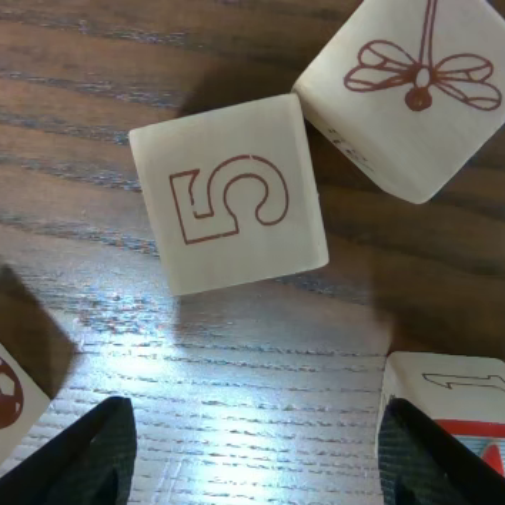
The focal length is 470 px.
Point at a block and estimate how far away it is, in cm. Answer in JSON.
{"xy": [223, 159], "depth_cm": 7.7}
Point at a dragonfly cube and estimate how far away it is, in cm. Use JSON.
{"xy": [464, 390], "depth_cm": 10.0}
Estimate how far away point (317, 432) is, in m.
0.123
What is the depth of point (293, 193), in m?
0.078
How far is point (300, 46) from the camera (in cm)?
10.1
